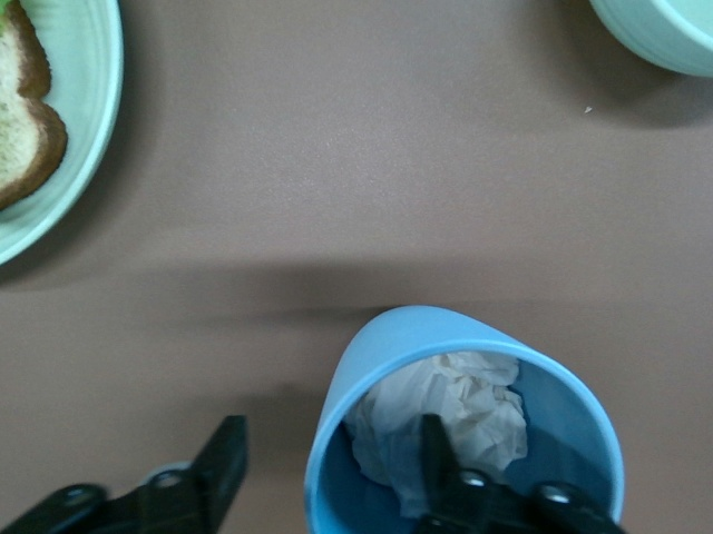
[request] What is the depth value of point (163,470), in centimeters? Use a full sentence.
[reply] The estimated depth of point (163,470) from the camera is 20.2 centimeters.
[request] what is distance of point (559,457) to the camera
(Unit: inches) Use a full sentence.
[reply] Point (559,457) appears at a camera distance of 5.2 inches.
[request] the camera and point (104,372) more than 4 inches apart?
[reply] yes
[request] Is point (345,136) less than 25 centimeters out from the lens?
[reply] yes
